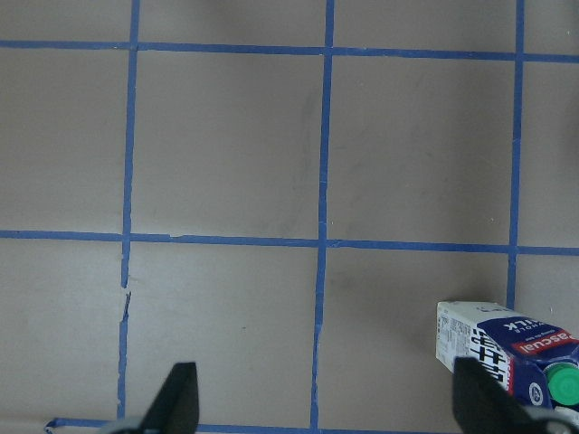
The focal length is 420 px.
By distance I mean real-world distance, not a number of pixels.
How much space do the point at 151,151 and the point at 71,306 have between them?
0.220 meters

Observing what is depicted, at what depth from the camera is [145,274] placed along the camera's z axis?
527 millimetres

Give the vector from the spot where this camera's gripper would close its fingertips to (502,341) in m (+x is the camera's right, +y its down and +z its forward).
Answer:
(0.177, 0.053, 0.215)

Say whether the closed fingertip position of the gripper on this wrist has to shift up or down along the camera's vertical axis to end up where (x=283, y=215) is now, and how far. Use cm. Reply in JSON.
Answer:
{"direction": "up", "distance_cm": 5.9}

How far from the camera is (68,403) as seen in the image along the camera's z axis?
531 millimetres

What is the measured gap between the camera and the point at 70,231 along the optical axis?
52.6 cm

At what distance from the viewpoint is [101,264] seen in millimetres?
527

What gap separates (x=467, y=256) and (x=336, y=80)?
271 millimetres

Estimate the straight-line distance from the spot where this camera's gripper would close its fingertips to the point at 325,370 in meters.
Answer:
0.392

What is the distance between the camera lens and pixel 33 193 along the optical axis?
0.526m

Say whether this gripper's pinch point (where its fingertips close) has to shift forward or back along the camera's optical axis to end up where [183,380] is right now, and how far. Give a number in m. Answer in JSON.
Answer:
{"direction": "back", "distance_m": 0.030}

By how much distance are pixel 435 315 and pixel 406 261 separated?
76mm

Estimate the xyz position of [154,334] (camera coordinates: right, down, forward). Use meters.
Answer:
(-0.172, 0.148, 0.528)

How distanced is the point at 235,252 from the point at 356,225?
0.155 m

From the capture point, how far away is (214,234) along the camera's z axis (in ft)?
1.721

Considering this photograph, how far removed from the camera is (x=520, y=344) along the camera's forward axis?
0.363 meters

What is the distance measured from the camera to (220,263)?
20.68 inches

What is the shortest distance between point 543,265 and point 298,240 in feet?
1.001

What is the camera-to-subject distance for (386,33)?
20.35 inches

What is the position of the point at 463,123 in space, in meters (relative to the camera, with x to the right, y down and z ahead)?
(0.212, -0.116, 0.519)

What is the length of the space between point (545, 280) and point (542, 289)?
0.012 meters

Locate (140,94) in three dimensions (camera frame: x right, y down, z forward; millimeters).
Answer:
(-187, -152, 522)
